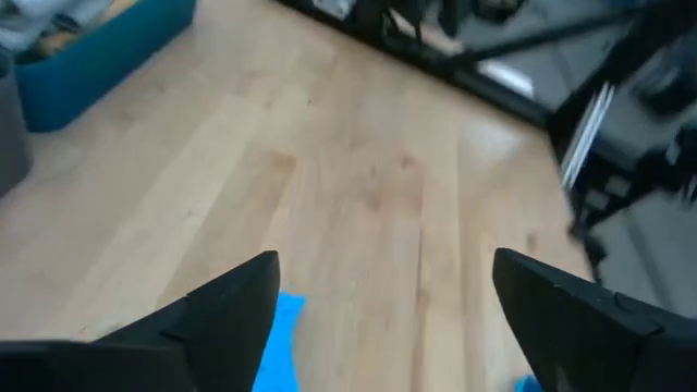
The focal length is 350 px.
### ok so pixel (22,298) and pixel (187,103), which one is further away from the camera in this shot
pixel (187,103)

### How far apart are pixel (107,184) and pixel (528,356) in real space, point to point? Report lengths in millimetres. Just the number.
291

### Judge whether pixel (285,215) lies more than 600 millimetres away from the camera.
no

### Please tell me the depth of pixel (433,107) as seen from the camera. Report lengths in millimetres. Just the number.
508

